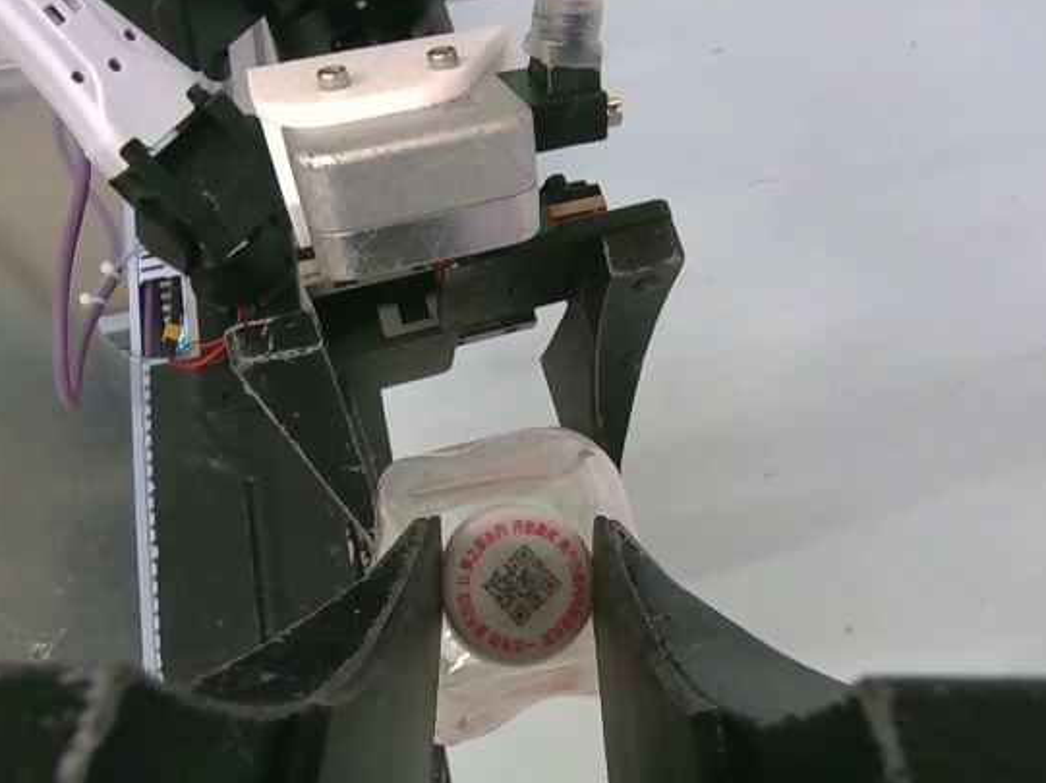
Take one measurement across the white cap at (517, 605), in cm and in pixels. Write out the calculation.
True size ≈ 2.8 cm
Edge pixels: (517, 505), (517, 664)
Size in the image = 664 − 505 = 159 px
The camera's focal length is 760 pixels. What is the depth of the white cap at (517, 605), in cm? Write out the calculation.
Distance from the camera = focal length × true size / size in the image = 760 × 2.8 / 159 = 13.4 cm
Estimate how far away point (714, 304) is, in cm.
53.5
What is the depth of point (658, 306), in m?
0.21
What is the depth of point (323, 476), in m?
0.22
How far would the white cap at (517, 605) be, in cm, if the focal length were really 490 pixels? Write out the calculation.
Distance from the camera = focal length × true size / size in the image = 490 × 2.8 / 159 = 8.6 cm
